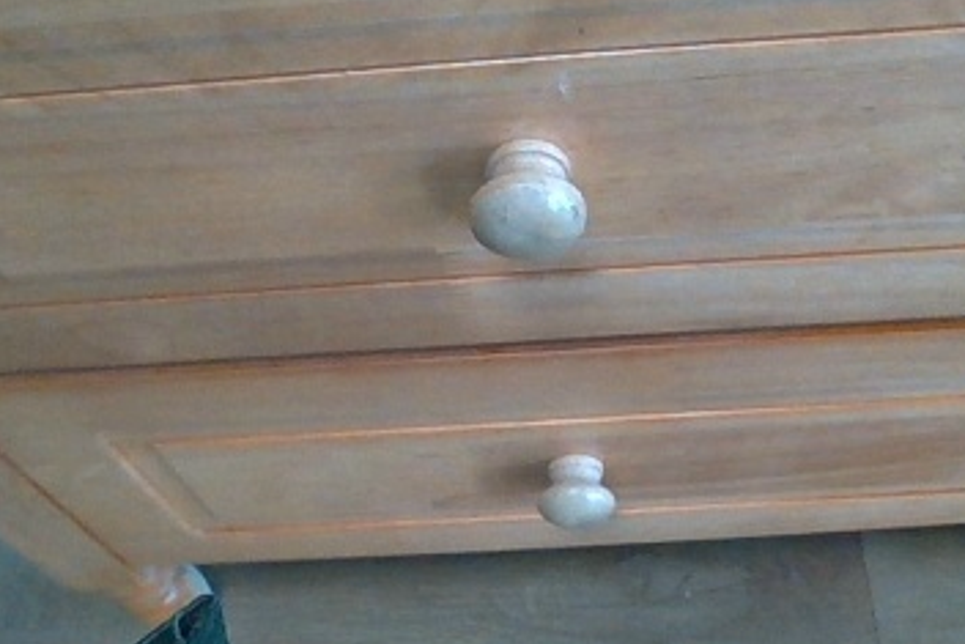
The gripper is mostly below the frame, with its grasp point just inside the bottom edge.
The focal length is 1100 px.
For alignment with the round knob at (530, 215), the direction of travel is left.
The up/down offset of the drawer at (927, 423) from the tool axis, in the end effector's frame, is 0.11 metres down.
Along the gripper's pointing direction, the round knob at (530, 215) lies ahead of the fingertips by 0.13 metres.
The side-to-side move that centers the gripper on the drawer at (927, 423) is 0.10 metres to the right.
